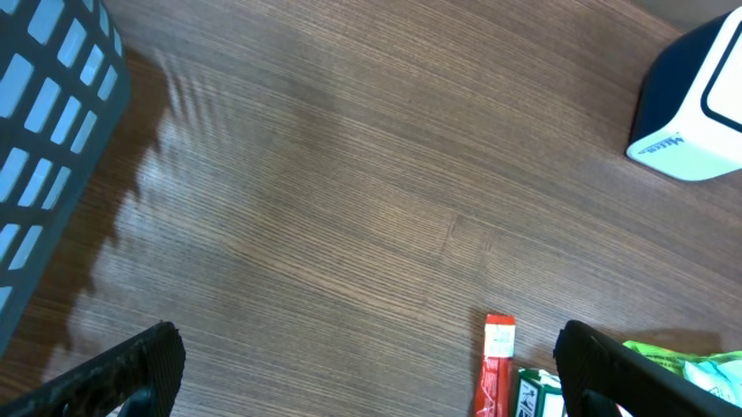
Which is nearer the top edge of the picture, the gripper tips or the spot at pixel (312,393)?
The gripper tips are closer to the top edge than the spot at pixel (312,393).

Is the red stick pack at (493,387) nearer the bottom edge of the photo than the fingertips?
Yes.

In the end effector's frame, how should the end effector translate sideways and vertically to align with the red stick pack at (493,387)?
To line the gripper up with the red stick pack at (493,387) in its own frame, it should move 3.9 in right and 7.6 in down.

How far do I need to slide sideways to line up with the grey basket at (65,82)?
The side offset from the fingertips to the grey basket at (65,82) works out to 6.2 in left.

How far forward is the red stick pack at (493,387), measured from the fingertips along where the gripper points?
For the fingertips to be even with the red stick pack at (493,387), the arm must advance 5.5 in.

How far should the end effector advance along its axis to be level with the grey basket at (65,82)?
Ignoring sideways offset, the grey basket at (65,82) is ahead of the fingertips along the gripper's pointing direction by 5.2 in.

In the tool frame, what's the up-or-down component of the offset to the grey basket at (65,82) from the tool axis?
In the wrist camera image, the vertical offset of the grey basket at (65,82) from the gripper's pointing line is 1.8 in up.

